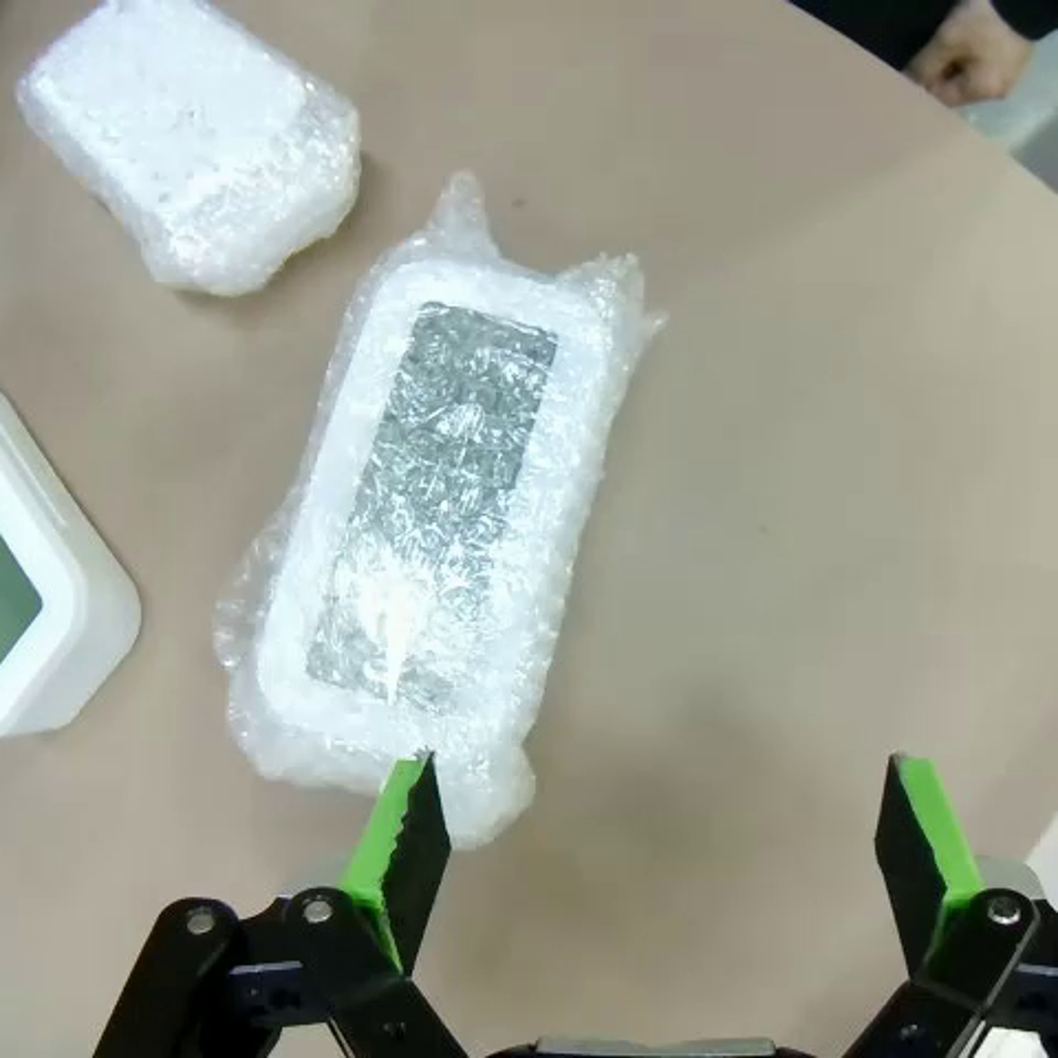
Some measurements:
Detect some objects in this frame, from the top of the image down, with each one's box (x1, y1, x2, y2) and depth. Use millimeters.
1. bubble-wrapped white device: [18, 0, 359, 295], 215 mm
2. bubble-wrapped white device: [216, 174, 652, 846], 198 mm

